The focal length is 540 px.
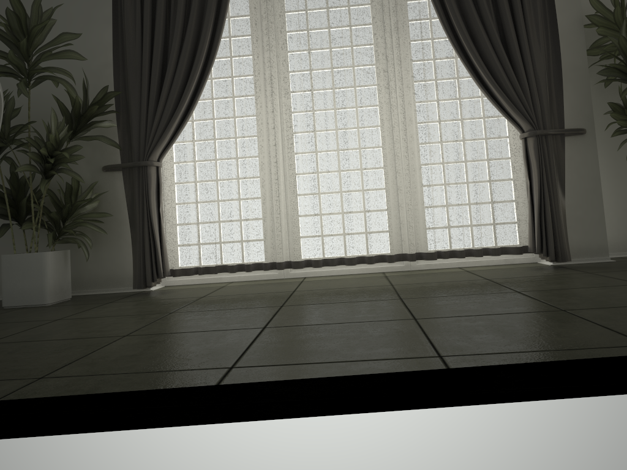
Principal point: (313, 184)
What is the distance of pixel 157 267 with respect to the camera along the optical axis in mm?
3867

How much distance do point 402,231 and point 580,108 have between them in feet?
5.26

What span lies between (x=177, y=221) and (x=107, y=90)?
1.08 meters

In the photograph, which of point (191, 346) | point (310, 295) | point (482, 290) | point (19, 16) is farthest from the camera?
point (19, 16)

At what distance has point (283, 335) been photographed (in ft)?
6.66

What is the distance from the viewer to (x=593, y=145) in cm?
397

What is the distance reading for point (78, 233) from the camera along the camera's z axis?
4.19 metres

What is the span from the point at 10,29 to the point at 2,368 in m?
2.43

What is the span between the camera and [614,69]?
3.64m

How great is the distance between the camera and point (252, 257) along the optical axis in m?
4.05

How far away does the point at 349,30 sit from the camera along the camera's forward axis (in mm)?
4122

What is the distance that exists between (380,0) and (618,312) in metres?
2.87

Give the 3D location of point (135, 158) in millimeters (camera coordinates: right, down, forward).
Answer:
(-1299, -187, 3935)

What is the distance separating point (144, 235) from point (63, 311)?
807 millimetres

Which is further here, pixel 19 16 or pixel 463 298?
pixel 19 16

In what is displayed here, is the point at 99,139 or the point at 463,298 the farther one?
the point at 99,139

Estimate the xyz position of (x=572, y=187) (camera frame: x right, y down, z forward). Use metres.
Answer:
(1.90, 0.03, 3.96)

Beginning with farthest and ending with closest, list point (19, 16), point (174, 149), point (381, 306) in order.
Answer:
point (174, 149) > point (19, 16) > point (381, 306)

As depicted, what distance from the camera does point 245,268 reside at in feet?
13.1

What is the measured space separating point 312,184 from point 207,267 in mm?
1003

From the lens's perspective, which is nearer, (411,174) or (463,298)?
(463,298)

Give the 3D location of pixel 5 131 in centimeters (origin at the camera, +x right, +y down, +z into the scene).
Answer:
(-201, -34, 353)

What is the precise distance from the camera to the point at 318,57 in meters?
4.13
